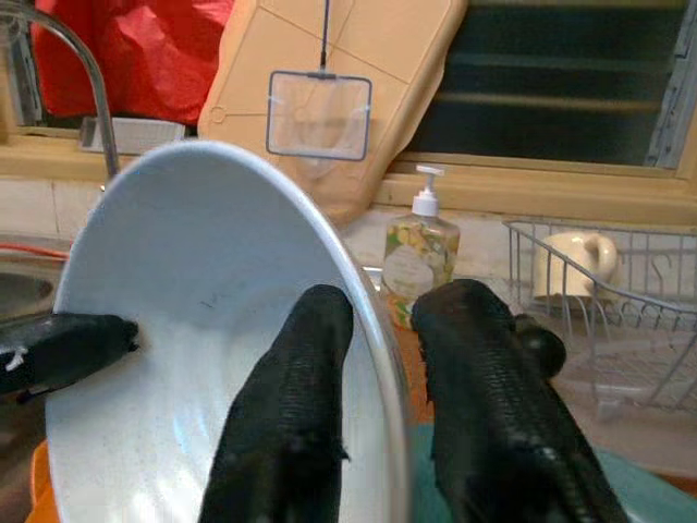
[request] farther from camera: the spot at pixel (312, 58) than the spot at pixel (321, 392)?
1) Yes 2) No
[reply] 1)
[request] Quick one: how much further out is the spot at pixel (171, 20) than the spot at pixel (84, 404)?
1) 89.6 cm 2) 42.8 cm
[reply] 2)
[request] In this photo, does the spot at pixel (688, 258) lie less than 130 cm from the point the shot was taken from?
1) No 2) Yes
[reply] 2)
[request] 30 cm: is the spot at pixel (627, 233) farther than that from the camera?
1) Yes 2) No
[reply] 1)
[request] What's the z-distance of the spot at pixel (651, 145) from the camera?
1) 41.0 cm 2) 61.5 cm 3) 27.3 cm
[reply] 2)
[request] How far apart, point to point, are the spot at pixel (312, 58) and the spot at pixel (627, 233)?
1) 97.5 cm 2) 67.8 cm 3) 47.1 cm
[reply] 3)
